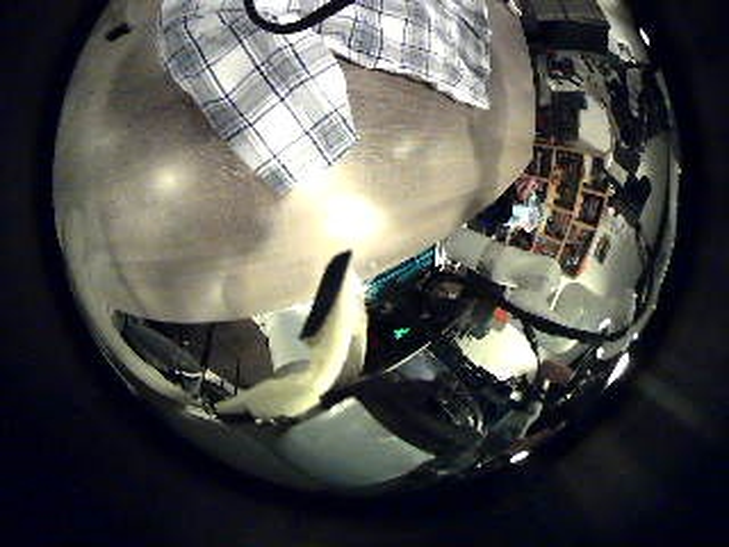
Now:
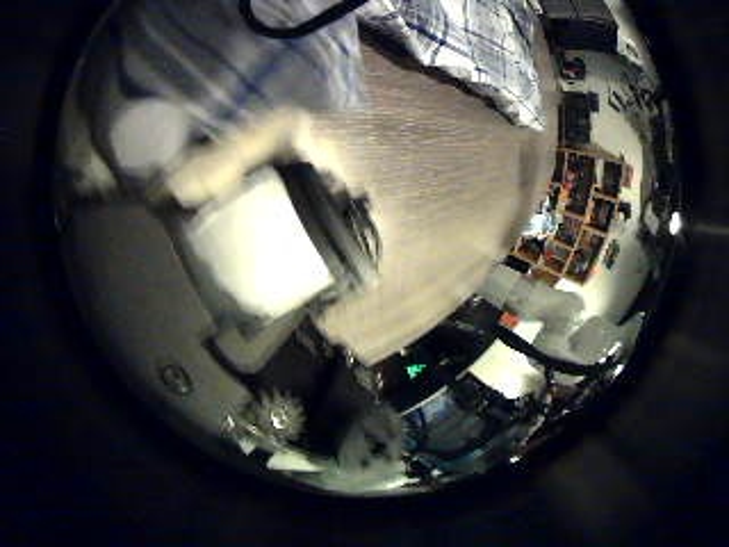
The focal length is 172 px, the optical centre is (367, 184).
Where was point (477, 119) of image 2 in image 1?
[415, 96]
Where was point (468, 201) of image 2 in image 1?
[412, 144]
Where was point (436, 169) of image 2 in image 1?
[385, 119]
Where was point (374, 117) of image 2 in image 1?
[350, 91]
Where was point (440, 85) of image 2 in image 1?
[387, 77]
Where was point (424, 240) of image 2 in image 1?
[381, 160]
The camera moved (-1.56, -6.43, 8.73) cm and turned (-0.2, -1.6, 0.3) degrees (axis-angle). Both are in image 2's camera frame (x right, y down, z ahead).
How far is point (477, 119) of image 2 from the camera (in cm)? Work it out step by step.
Same point in image 1: (415, 96)
Lens distortion: too large to triangulate
Estimated depth ≈ 10.9 cm
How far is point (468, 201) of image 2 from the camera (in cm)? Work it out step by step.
Same point in image 1: (412, 144)
Lens distortion: too large to triangulate
Estimated depth ≈ 12.2 cm
